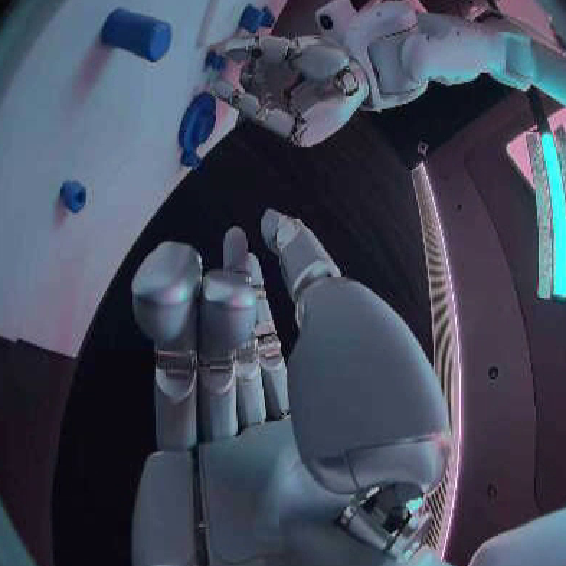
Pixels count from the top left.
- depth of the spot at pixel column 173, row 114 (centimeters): 15
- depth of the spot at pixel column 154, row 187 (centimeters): 19
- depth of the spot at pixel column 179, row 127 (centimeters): 17
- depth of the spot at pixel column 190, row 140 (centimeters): 19
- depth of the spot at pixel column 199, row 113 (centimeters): 17
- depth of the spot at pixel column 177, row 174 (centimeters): 23
